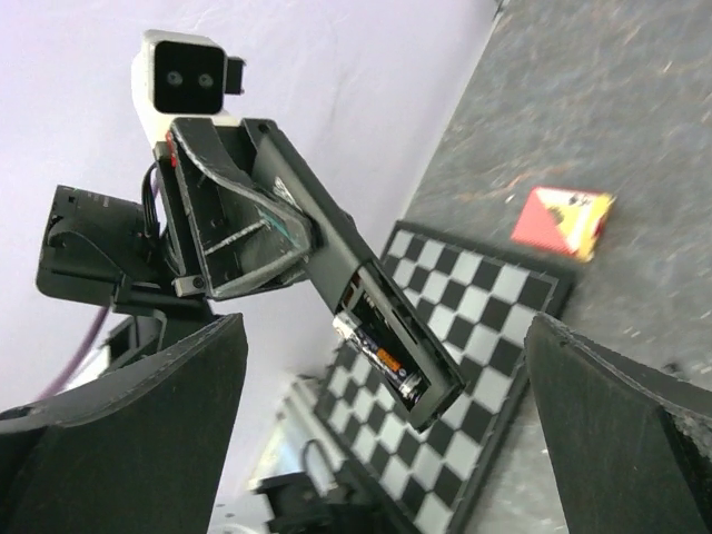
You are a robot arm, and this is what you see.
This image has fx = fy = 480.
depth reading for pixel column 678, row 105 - 0.433 m
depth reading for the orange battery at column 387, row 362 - 0.186 m
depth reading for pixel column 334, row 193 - 0.754 m
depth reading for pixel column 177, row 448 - 0.103 m
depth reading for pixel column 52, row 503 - 0.067 m
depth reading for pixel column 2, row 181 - 0.573 m
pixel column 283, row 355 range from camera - 0.805 m
